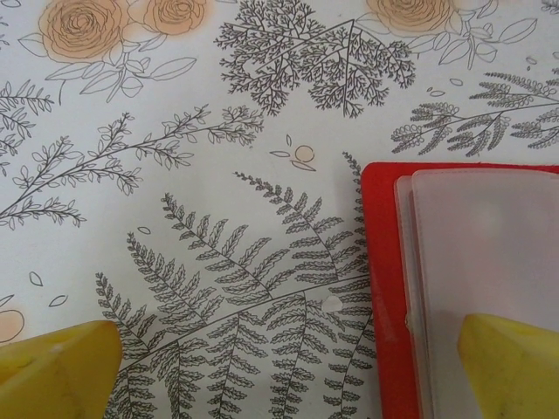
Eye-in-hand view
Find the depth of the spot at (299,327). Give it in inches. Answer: Roughly 4.7 inches
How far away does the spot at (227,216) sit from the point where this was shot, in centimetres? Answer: Roughly 12.9 centimetres
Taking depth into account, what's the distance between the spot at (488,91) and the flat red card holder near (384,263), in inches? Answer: Roughly 3.5 inches
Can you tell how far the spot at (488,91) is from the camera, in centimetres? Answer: Roughly 14.1 centimetres
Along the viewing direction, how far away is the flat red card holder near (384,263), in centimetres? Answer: Roughly 11.2 centimetres
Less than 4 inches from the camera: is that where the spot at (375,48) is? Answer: No
